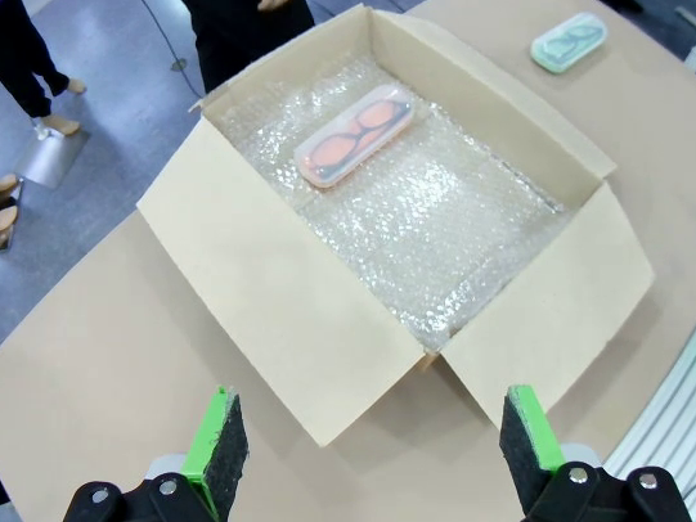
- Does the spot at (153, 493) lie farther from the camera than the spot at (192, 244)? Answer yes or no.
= No.
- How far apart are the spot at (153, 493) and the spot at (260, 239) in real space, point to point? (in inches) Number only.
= 14.1
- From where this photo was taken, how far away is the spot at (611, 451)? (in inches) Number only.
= 16.3
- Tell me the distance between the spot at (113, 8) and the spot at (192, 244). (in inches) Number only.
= 97.7
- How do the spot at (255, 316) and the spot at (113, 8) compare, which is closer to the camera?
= spot at (255, 316)
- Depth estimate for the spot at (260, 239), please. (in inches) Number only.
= 17.2
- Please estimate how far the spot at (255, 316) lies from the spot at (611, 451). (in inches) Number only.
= 15.7
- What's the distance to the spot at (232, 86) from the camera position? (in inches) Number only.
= 19.5
